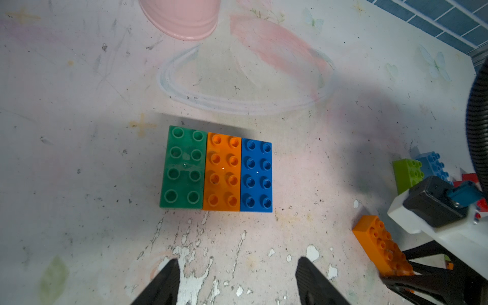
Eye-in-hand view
Q: What vertical correction in the tool frame aligns the tool tip with the orange brick near x=223, y=172? In cm, please. Use a full sentence.
A: The TCP, moving up or down in the tool frame to center on the orange brick near x=223, y=172, needs to go 1.3 cm up.
Q: how far to strafe and how far to raise or lower to aim at the blue brick near x=256, y=175
In cm, please. Use a full sentence.
A: The in-plane displacement between the gripper axis and the blue brick near x=256, y=175 amounts to 1.7 cm right and 0.6 cm up.
Q: State the lateral offset of the green brick near x=183, y=167 with respect to the gripper tips. In cm, please. Use a full sentence.
A: Measured sideways from the fingers, the position of the green brick near x=183, y=167 is 4.5 cm left.
Q: Give me the side offset to the orange brick near x=223, y=172, measured from the fingertips. In cm, please. Use a full sentence.
A: Taken left-right from the claw, the orange brick near x=223, y=172 is located 1.4 cm left.
Q: Where does the green brick near x=183, y=167 lie vertically with respect to the gripper's line of approach, according to the wrist camera? In cm, please. Use a full sentence.
A: Looking through the wrist camera, the vertical separation between the gripper's forward line and the green brick near x=183, y=167 is 2.2 cm up.
Q: Ignoring left-right and up-down, how far ahead of the fingers along the tool axis is the green brick near x=183, y=167? In cm, please. Use a full sentence.
A: Only counting the approach direction, the green brick near x=183, y=167 is forward of the fingertip plane by 6.1 cm.
